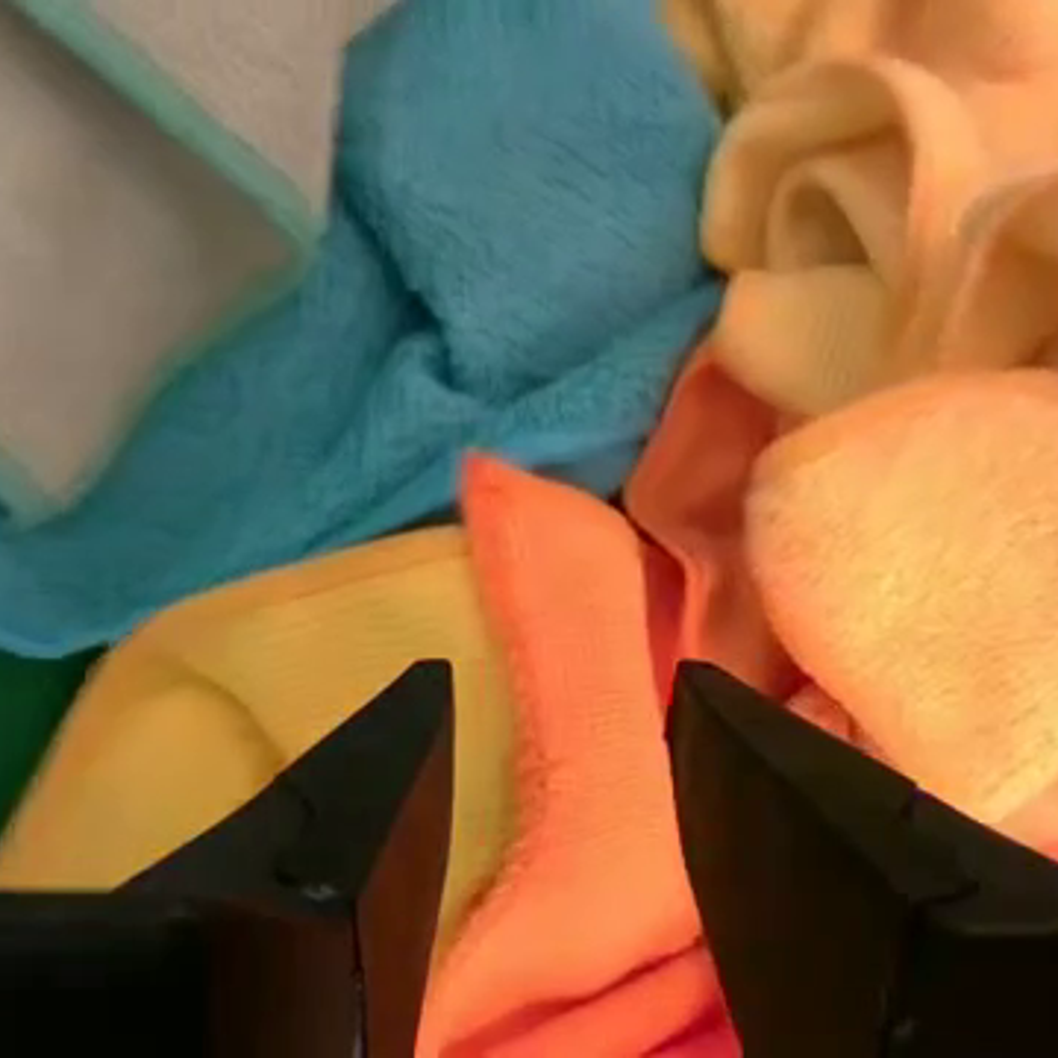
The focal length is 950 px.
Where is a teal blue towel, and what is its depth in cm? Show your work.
Location: (377, 324)
Edges: (5, 648), (702, 88)
Size in pixels = √((702 - 5)² + (648 - 88)²) = 894 px
Physical size ≈ 16.7 cm
Distance from the camera = focal length · physical size / size in pixels = 950 · 16.7 / 894 = 17.7 cm
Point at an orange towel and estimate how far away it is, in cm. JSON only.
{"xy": [571, 768], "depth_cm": 16.2}
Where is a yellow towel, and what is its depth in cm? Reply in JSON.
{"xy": [204, 733], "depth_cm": 16.1}
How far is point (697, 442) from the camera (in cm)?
20.7
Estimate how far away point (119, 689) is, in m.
0.161
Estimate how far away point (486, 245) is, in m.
0.176
